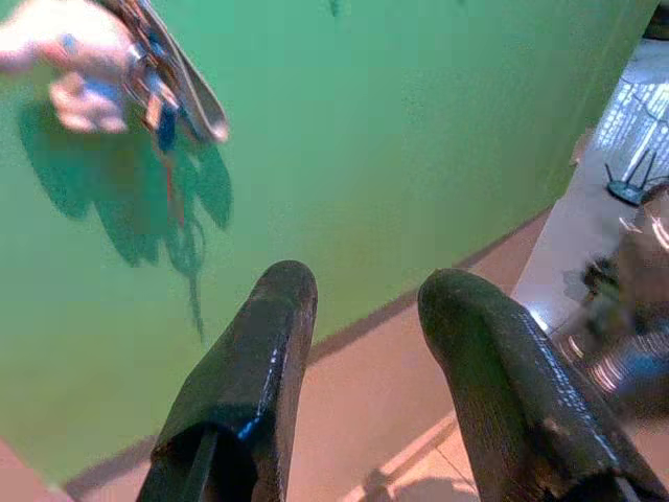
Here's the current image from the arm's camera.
What is the true 3D distance from point (518, 344) to point (252, 75)?
(A) 3 in (B) 7 in (C) 4 in
Answer: (B) 7 in
How distant is point (102, 121) from point (420, 173)?
(A) 3 in (B) 9 in (C) 6 in
Answer: (B) 9 in
how much further is point (469, 86) than point (48, 231) from the cam
(A) 2 in (B) 4 in (C) 5 in (D) 3 in
Answer: (C) 5 in
Length of the straight line joining point (48, 231) and point (469, 86)?
(A) 22 in (B) 11 in
Answer: (B) 11 in
What's the depth of point (518, 344) in this frame?
(A) 12 in (B) 25 in (C) 6 in (D) 3 in
Answer: (D) 3 in
Tell me how far into the scene point (102, 121) sits, measured from the camera.
(A) 5 in (B) 3 in
Answer: (A) 5 in
